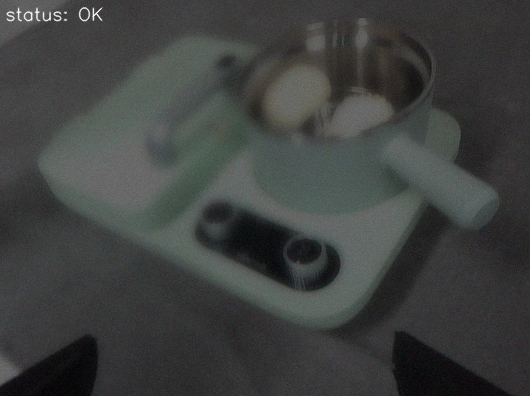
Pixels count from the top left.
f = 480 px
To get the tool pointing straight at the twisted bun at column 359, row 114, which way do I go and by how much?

Right by 9.0 cm and up by 2.5 cm

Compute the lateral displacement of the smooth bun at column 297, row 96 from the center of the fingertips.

Right by 4.5 cm

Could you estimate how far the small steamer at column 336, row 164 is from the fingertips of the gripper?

25.5 cm

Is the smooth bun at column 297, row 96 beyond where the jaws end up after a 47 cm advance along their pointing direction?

No

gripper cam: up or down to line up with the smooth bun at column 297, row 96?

Up

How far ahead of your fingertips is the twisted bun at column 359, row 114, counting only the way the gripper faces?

27.6 cm

